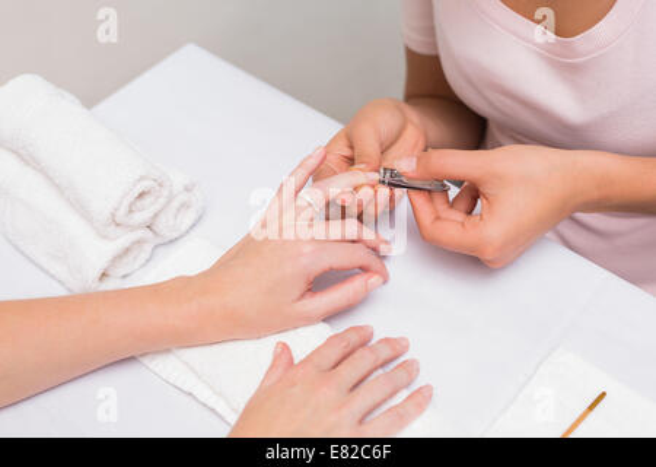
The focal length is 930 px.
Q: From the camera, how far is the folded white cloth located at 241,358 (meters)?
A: The folded white cloth located at 241,358 sits about 0.681m away.
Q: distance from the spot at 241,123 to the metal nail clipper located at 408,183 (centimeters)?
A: It's about 21.2cm.
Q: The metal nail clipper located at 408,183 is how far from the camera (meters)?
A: Roughly 0.712m from the viewpoint.
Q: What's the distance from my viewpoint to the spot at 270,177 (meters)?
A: The depth is 0.810m.
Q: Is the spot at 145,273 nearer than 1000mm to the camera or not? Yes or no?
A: Yes
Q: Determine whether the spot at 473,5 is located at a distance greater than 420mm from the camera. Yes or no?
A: Yes
